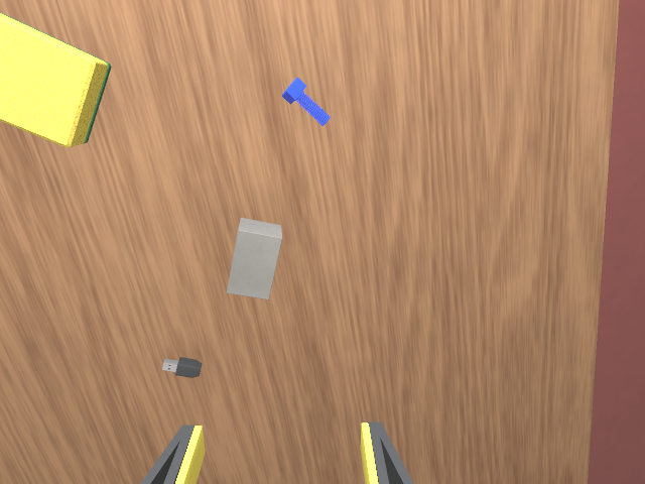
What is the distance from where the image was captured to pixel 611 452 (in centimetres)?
145.9

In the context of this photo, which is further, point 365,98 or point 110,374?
point 110,374

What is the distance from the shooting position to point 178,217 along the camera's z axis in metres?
0.34

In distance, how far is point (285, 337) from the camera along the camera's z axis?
38.9cm

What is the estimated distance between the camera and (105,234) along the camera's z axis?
339 mm

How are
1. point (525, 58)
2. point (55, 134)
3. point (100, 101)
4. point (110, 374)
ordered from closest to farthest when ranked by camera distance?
point (55, 134) → point (100, 101) → point (525, 58) → point (110, 374)

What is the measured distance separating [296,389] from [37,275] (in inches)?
9.58

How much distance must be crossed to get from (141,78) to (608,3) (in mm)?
359

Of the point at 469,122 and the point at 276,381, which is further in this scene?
the point at 276,381

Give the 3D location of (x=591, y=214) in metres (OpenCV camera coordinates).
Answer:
(0.244, -0.025, 0.387)

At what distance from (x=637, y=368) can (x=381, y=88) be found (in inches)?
58.76

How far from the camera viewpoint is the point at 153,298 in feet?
1.19

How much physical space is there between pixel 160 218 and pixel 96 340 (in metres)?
0.12

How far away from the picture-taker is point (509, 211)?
14.82 inches

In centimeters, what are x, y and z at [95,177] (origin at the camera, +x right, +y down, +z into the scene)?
(-17.3, -4.9, 32.5)

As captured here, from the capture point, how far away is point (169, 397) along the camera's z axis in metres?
0.39

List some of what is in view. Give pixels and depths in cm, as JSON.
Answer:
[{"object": "block", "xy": [254, 258], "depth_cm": 32.4}, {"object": "sponge", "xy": [48, 84], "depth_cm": 27.3}, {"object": "plug", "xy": [183, 367], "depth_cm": 37.2}, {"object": "bolt", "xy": [304, 101], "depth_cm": 31.5}]

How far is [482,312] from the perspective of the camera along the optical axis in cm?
40.6
